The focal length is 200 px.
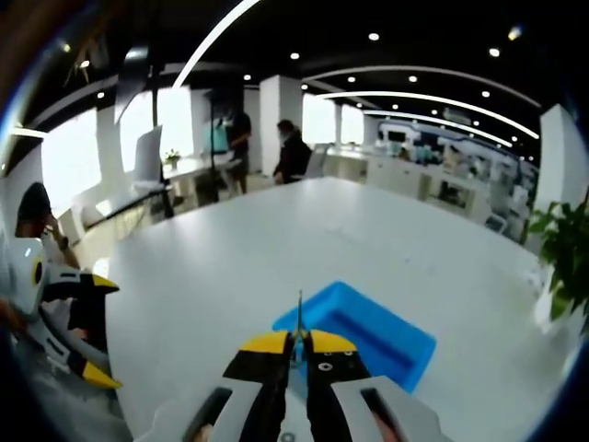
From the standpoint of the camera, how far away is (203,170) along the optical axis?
1.758 metres

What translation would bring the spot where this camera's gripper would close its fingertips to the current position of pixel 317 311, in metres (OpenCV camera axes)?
(0.026, 0.047, 0.135)

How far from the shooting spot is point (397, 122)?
442.0cm

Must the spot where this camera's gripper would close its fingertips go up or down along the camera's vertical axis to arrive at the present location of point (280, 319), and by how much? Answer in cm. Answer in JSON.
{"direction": "down", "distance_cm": 3.7}

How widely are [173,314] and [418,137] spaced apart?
18.843 ft

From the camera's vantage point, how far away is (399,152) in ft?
13.774

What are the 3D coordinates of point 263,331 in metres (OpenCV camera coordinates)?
(-0.048, 0.139, 0.255)

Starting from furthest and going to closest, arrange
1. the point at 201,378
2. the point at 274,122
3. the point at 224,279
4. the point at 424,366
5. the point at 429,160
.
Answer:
the point at 429,160 > the point at 274,122 > the point at 224,279 > the point at 201,378 > the point at 424,366

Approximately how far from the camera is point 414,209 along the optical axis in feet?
2.284

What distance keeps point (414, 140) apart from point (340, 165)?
2.693 metres

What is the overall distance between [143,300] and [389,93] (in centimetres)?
505.9

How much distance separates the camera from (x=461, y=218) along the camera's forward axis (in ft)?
2.087

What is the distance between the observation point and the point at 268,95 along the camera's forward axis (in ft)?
10.354

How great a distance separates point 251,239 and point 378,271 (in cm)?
30.9

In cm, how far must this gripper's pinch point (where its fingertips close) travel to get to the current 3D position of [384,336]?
17.1

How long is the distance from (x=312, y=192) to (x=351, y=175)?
10.161 ft

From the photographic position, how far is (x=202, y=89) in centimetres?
291.2

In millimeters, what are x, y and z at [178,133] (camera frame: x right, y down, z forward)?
(-2424, -2057, 3059)

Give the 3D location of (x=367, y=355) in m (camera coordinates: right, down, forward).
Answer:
(0.094, 0.161, 0.211)

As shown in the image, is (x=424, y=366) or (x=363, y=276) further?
(x=363, y=276)

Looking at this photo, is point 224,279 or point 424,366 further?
point 224,279

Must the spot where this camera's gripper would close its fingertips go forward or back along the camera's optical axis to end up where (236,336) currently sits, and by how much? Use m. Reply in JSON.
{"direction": "forward", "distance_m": 0.118}

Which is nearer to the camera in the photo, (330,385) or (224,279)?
(330,385)

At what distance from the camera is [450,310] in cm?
25.6

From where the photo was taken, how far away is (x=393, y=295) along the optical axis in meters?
0.311

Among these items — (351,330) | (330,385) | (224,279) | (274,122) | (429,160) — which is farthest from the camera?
(429,160)

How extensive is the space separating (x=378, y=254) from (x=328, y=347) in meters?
0.386
